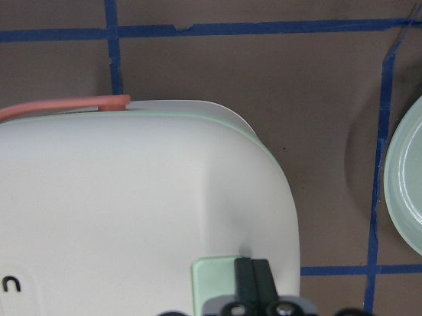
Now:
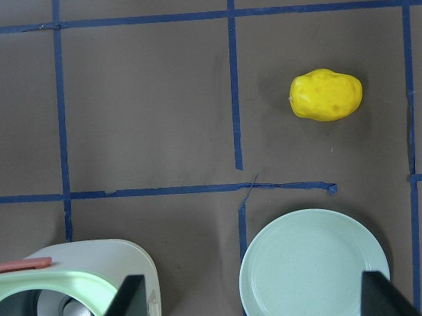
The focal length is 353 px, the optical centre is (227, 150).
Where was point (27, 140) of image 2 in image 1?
out of view
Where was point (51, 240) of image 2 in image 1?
hidden
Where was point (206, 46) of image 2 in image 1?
out of view
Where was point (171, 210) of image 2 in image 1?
[278, 59]
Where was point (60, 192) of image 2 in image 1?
[103, 26]
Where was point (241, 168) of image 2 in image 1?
out of view
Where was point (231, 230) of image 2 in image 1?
[368, 94]
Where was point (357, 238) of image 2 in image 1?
out of view
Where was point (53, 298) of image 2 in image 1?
hidden
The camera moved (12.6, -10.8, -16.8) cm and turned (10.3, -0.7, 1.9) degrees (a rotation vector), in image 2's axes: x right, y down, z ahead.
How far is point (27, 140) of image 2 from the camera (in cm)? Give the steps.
Match in image 1: out of view, so can't triangulate
Depth by eye ≈ 49.5 cm
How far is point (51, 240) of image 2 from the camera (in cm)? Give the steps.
Match in image 1: hidden, so can't triangulate
Depth by eye ≈ 49.9 cm
